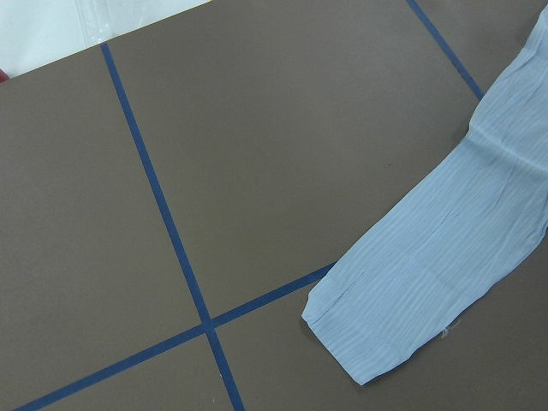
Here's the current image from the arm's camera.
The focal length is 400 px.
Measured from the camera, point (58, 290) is 42.9cm away.
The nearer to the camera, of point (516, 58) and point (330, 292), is point (330, 292).
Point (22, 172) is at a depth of 47.7cm.
